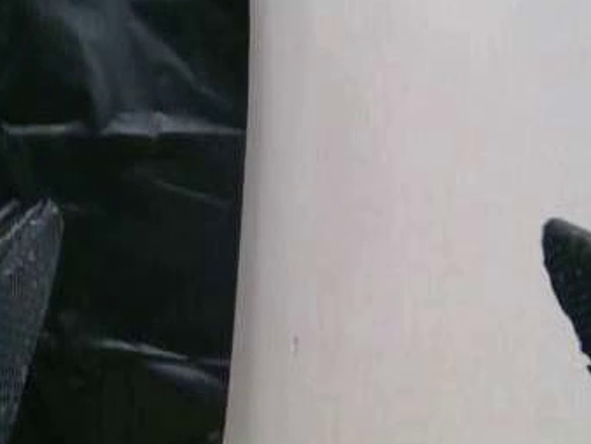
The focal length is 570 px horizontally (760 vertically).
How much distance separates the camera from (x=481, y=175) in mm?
402

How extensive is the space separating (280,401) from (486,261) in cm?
16.0

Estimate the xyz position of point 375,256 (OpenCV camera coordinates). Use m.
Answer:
(0.054, 0.018, 0.406)

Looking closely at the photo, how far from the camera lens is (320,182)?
403mm

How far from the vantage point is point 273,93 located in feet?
1.313

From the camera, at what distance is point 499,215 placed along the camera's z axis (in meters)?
0.403

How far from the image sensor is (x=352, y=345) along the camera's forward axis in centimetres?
41.0

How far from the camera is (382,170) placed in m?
0.402

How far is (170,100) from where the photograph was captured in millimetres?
365

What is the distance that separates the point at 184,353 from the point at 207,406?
0.101 feet

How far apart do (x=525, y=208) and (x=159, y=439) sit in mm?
273

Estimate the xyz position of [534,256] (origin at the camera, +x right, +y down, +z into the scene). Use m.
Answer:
(0.159, 0.017, 0.405)

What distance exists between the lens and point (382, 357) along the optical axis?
0.411 metres

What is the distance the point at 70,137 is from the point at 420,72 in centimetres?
23.8

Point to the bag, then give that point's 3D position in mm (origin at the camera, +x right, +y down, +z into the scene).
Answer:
[6, 144], at (-195, -39, 362)
